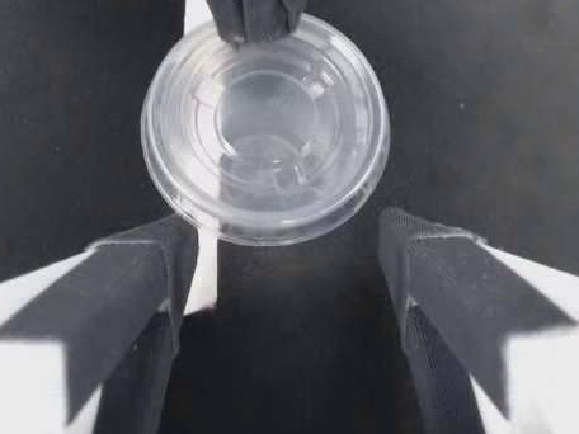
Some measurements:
Q: Camera distance of pixel (61, 112)?
A: 17.7 cm
B: 30.8 cm
A: A
Q: how far away is pixel (500, 36) from the camera in this shot
A: 18.7 cm
B: 7.9 cm
C: 12.2 cm
A: A
Q: Tell me the distance between pixel (61, 112) and pixel (117, 127). Measure in cm.
A: 1.3 cm
